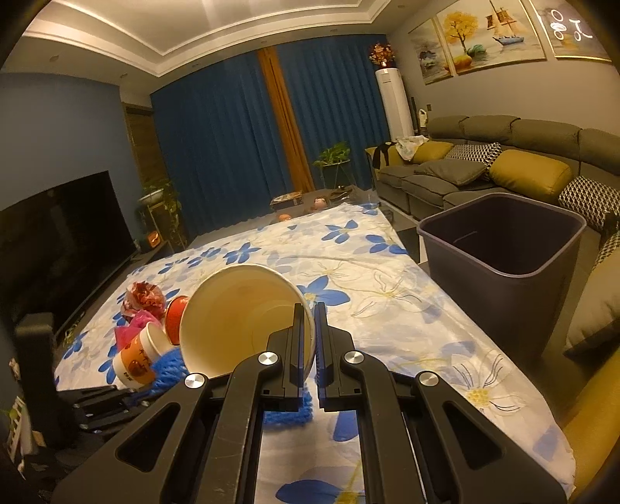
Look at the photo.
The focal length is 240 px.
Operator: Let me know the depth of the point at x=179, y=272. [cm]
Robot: I'd say 55.5cm.
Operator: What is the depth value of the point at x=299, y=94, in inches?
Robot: Roughly 108.6in.
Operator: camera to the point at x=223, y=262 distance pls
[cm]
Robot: I'd estimate 53.5cm.
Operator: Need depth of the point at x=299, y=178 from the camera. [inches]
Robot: I'd estimate 127.2in.
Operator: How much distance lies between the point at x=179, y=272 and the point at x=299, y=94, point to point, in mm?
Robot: It's about 3133mm.
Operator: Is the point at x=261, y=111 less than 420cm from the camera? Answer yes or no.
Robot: yes
